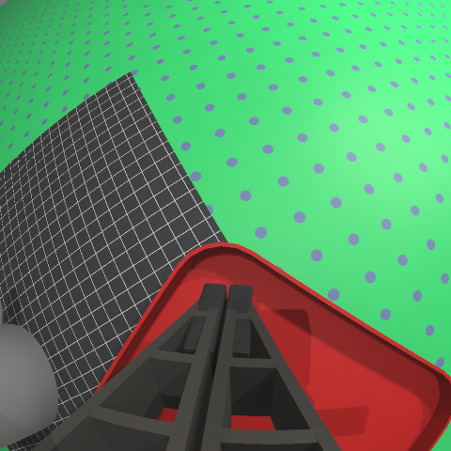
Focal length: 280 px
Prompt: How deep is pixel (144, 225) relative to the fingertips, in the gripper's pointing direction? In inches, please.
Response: approx. 3 in

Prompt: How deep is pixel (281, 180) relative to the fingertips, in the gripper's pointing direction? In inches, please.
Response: approx. 3 in

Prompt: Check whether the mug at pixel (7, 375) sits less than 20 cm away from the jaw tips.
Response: yes

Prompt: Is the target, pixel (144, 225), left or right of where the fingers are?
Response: left

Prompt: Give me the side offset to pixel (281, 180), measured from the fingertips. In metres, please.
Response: right by 0.03 m

